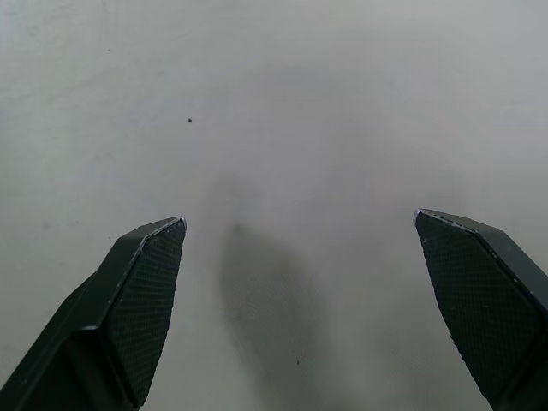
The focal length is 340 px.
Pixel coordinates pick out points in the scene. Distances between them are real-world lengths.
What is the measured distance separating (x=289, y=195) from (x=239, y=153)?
0.027 metres

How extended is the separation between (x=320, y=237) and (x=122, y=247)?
0.210 ft

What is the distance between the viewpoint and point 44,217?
0.127 metres

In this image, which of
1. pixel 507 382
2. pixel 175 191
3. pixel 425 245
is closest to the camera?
pixel 507 382

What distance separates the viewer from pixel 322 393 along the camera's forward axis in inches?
3.72

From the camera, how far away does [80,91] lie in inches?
6.05

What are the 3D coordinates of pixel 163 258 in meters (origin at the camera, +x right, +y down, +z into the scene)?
(-0.026, 0.013, 0.082)

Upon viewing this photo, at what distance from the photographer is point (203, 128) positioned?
137 mm

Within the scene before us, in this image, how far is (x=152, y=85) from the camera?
0.150m

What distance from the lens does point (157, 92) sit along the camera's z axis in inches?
5.82

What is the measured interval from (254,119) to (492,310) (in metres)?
0.102

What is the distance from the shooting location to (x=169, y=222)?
90mm

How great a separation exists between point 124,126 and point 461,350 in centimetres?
14.1

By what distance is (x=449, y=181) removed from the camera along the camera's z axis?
116 millimetres

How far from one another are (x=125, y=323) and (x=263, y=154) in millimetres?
82

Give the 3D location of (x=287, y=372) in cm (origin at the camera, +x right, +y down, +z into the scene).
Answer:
(0.5, 4.9, 9.8)

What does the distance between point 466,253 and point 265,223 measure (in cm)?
6.2

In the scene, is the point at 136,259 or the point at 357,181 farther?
the point at 357,181

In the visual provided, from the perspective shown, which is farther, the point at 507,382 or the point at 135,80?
the point at 135,80

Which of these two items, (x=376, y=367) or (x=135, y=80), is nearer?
(x=376, y=367)

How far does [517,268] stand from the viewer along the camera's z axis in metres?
0.063

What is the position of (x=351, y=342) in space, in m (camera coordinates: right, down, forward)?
(0.024, 0.040, 0.098)

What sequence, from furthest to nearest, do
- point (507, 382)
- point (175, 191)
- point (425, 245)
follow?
point (175, 191), point (425, 245), point (507, 382)
